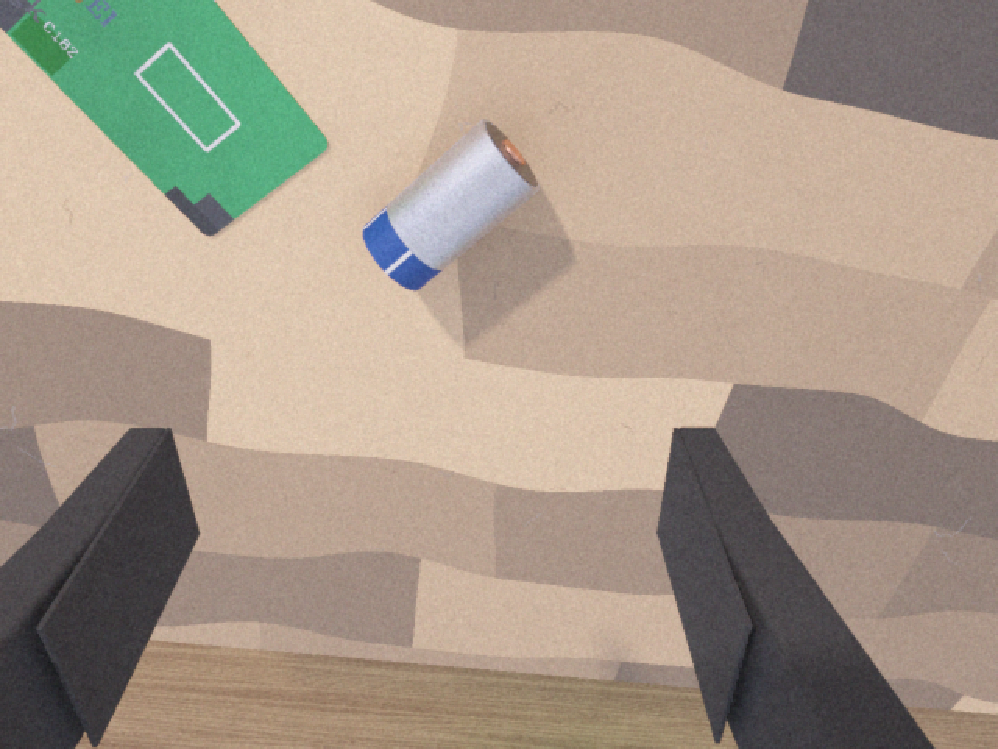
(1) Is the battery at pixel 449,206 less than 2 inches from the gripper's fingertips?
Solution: nope
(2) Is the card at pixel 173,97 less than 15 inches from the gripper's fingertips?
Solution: yep
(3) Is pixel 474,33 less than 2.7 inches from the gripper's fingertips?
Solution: nope
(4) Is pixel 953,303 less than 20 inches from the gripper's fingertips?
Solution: yep
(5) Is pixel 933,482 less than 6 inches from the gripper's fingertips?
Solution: nope
